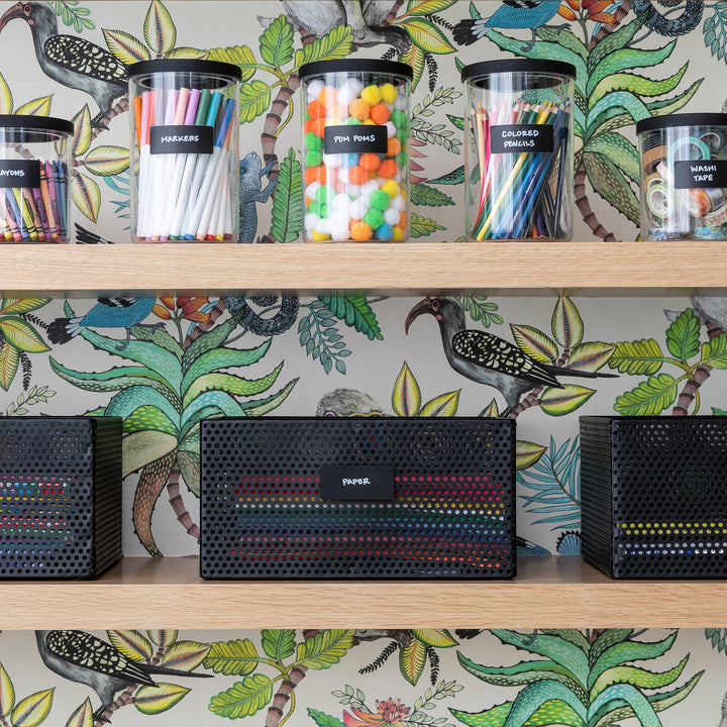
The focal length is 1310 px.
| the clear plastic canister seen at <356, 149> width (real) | 0.11 m |
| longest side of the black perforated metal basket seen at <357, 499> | 0.34 m |
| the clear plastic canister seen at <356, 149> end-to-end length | 0.19 m |
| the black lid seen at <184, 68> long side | 0.12 m |
